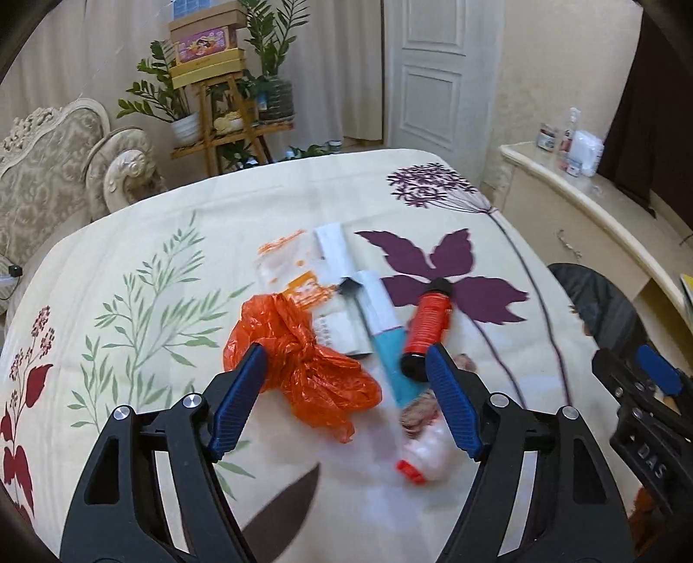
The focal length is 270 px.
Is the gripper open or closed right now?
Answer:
The gripper is open, with its fingers spread apart.
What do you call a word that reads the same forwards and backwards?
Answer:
A word that reads the same in both directions is called a palindrome.
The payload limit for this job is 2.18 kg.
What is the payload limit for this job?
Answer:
2.18 kg.
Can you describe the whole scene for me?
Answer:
The camera looks across a table in a home, where a few small items lie together on a white surface printed with leaves and flowers. Black gripper fingers with blue pads reach in from the bottom. Behind the table are an ornate sofa, a wooden stand with plants and boxes, a pale door and a cream cabinet.
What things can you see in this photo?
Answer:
I can see a table with a plant-patterned cover, a crumpled orange bag, a clear packet, a red and black bottle, a blue and white item, a clear container with a red end, potted plants, stacked boxes, an ornate sofa, a door and a cream cabinet.
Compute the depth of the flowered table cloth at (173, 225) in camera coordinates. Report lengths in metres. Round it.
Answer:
Maybe 0.26 m.
